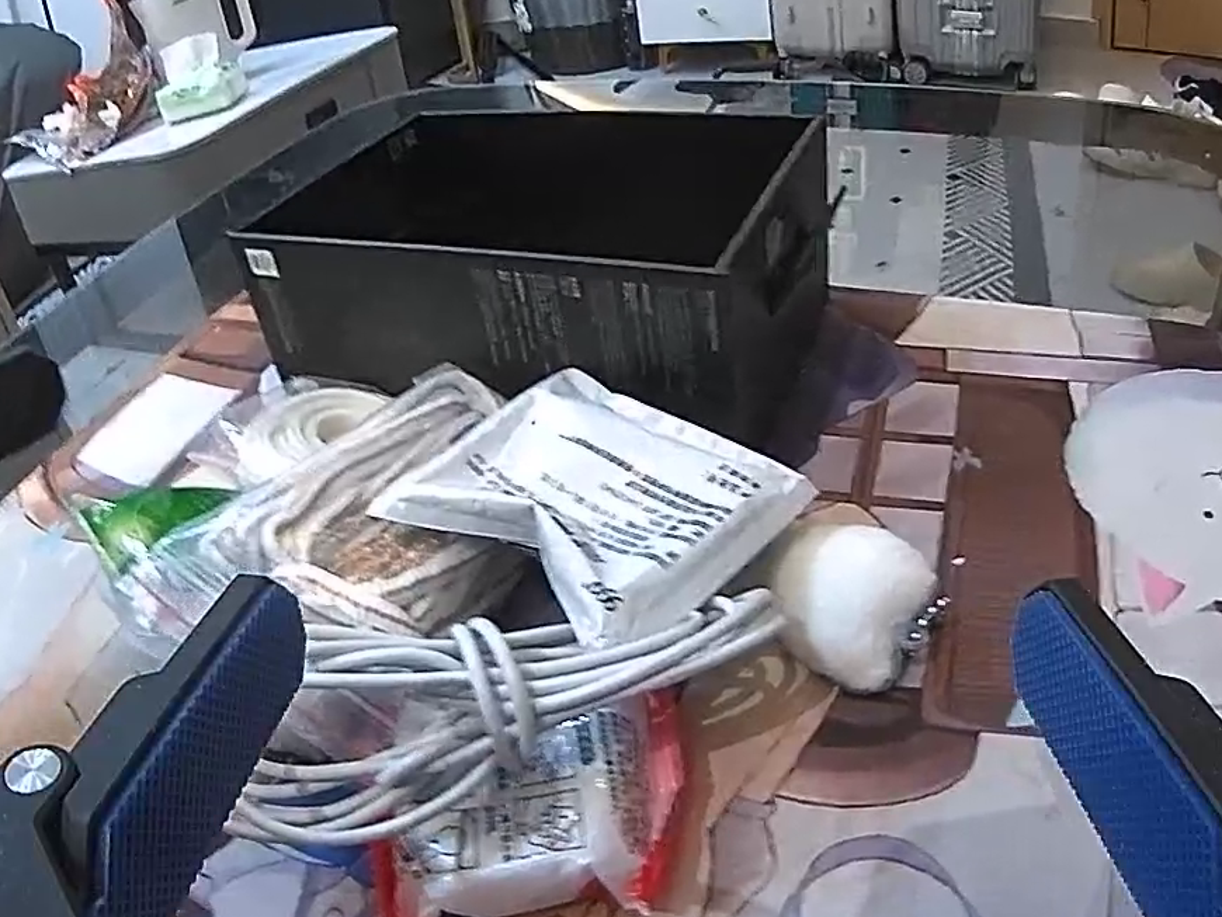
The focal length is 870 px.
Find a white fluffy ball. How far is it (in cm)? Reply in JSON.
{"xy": [851, 600], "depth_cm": 18.4}
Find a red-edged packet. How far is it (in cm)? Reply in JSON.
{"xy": [535, 825], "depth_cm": 14.1}
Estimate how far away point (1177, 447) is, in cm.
23.7
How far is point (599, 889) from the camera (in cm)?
15.0
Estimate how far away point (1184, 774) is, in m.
0.062
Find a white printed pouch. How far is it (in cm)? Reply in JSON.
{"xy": [620, 487], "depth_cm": 19.6}
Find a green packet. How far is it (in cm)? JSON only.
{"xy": [142, 516], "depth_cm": 19.7}
